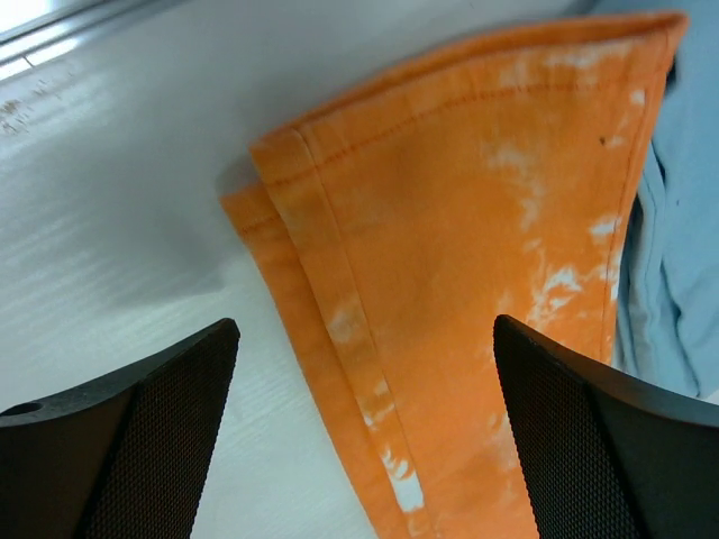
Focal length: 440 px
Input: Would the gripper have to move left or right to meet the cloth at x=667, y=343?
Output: Pretty sure it's right.
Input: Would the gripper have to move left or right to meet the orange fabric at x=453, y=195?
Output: Pretty sure it's right.
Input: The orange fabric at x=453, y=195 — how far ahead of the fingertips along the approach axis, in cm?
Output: About 6 centimetres.
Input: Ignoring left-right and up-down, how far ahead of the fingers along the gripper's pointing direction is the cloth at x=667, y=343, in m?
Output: The cloth at x=667, y=343: 0.06 metres.
